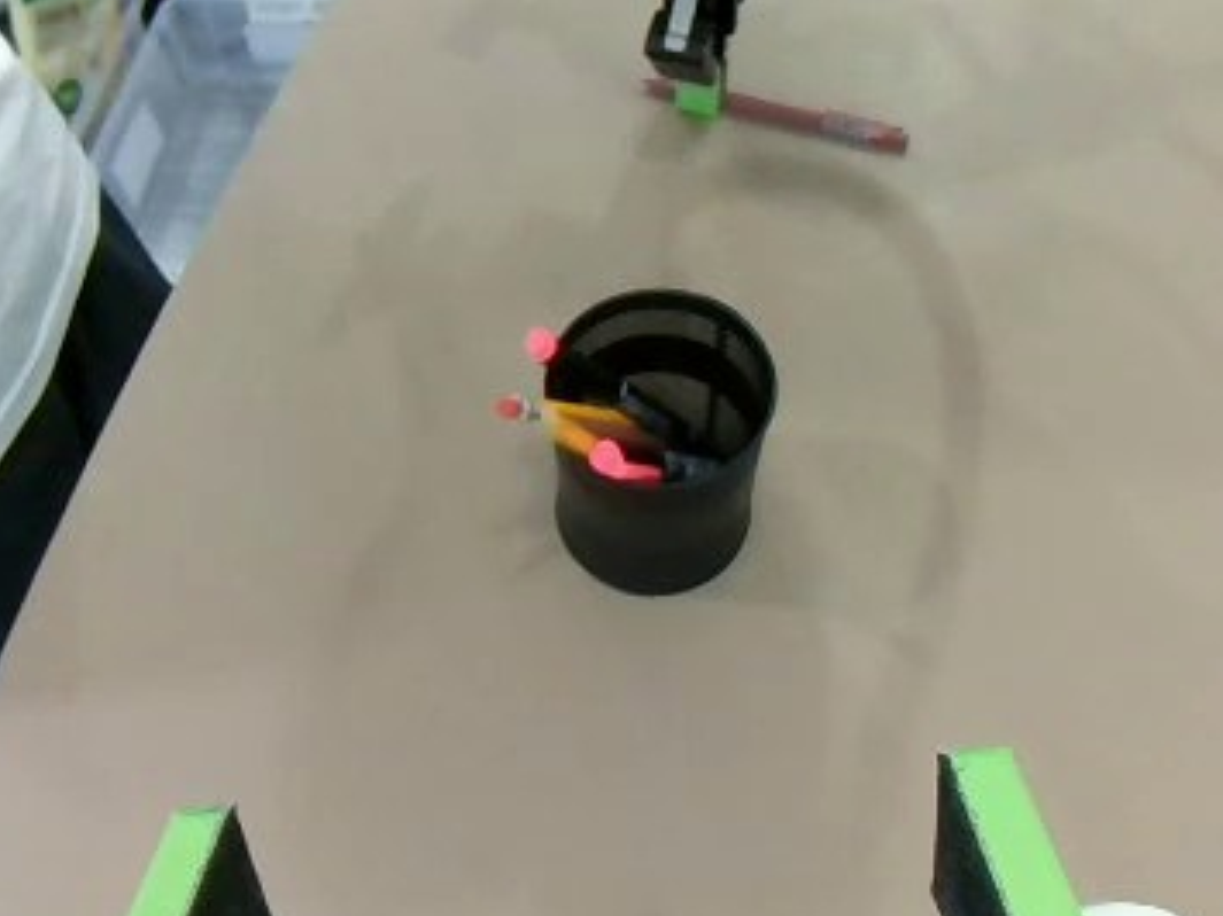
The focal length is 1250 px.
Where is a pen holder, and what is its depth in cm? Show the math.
Position in the image: (666, 352)
Edges: (659, 290), (659, 594)
Apparent size = 594 - 290 = 304 px
Physical size ≈ 12.1 cm
Distance = focal length * physical size / apparent size = 1250 * 12.1 / 304 = 49.8 cm
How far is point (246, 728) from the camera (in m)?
0.484
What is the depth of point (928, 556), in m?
0.514
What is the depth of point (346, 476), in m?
0.536
